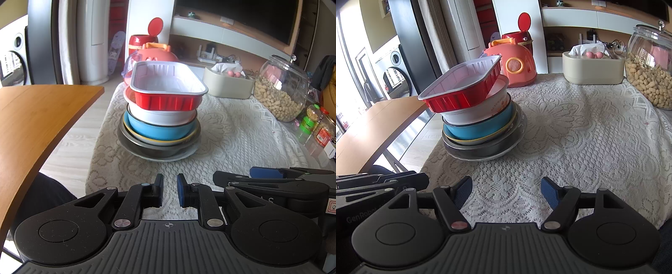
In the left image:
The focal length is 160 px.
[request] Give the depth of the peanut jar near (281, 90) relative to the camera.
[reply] 50.8 centimeters.
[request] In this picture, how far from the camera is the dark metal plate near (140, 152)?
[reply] 28.0 centimeters.
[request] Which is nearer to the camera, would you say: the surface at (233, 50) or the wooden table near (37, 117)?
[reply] The wooden table near (37, 117).
